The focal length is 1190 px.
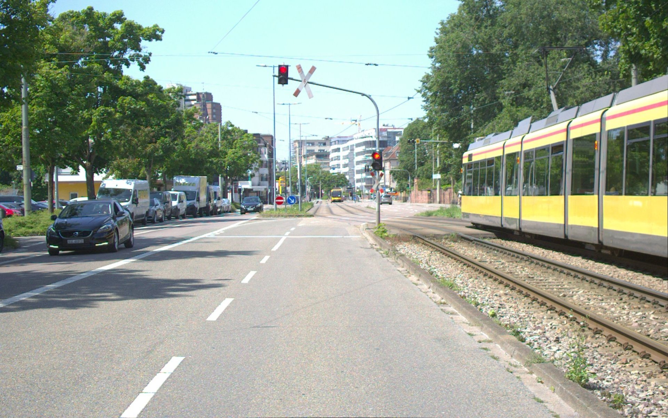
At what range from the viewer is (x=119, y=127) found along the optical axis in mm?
63020

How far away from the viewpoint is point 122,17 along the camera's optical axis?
65.3 m

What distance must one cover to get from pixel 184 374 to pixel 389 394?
1909mm

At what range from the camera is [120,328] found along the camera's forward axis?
1330 cm

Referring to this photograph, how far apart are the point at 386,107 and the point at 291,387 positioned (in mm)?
36911

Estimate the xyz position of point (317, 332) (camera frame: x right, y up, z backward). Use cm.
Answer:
(-15, -137, -1291)

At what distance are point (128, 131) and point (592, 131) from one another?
4335 cm

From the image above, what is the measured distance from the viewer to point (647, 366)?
417 inches

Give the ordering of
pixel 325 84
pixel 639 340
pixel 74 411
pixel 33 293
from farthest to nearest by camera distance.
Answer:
pixel 325 84 → pixel 33 293 → pixel 639 340 → pixel 74 411

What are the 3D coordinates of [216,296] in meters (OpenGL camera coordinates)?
(-1.67, -1.32, -17.30)

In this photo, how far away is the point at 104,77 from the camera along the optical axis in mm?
58462

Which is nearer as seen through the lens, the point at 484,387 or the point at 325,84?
the point at 484,387

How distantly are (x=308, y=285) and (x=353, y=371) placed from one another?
937 centimetres

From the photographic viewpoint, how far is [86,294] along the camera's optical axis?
1774 cm

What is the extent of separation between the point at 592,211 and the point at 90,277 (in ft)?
35.6

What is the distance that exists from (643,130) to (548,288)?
3941 mm

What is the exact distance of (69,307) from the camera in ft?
51.9

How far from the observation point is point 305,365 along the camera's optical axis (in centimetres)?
1037

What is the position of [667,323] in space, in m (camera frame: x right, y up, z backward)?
(4.03, -1.41, -14.31)

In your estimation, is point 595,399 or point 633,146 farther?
point 633,146

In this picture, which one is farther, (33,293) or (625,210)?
(625,210)

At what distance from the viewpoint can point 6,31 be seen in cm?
3708

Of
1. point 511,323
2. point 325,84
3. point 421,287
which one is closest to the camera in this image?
point 511,323
